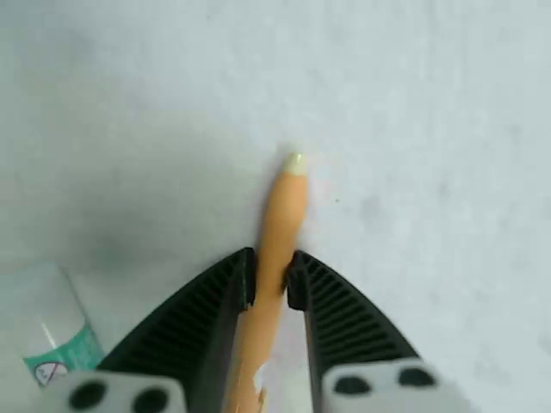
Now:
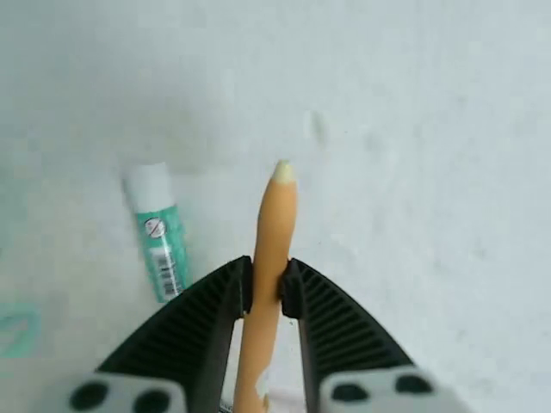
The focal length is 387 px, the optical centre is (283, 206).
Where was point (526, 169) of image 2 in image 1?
out of view
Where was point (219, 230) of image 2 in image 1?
hidden
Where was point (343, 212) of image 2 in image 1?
hidden
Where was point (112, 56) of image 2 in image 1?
out of view
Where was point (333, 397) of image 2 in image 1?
on the gripper
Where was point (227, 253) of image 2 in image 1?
hidden
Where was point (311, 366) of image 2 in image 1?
on the gripper
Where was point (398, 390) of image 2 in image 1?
on the gripper
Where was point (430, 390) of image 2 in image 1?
on the gripper
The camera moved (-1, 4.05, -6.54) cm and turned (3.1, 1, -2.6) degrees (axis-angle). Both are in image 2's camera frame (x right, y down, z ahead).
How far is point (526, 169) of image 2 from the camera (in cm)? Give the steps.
In image 1: out of view, so can't triangulate
Estimated depth ≈ 17.9 cm
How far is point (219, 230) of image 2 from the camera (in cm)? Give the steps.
In image 1: hidden, so can't triangulate
Estimated depth ≈ 19.5 cm
